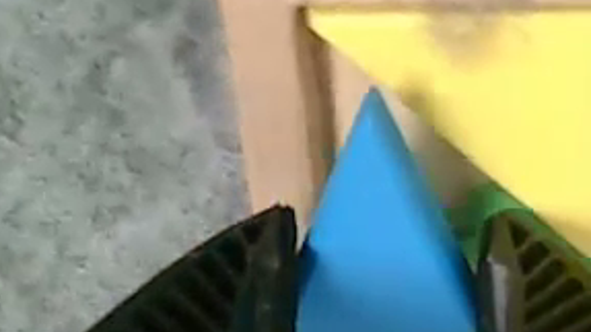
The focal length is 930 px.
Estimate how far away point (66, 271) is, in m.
0.159
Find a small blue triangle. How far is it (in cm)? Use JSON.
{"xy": [384, 293], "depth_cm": 12.2}
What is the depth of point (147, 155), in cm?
14.5
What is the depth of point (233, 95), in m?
0.137
